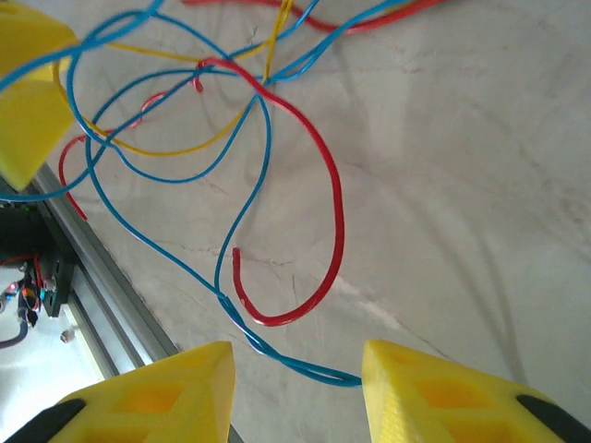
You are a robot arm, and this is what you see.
What's the distance between the spot at (529, 399) and the spot at (299, 151)? Report lengths in millimetres. Just the number. 110
What's the distance between the spot at (357, 209) and the spot at (413, 142)? Report lengths in millimetres. Just the number. 29
What's the distance between the spot at (546, 248) and the spot at (347, 131)? Report lengths in millimetres. Just the number. 72
Seen from the camera, which is farther off, the spot at (299, 151) or the spot at (413, 142)? spot at (299, 151)
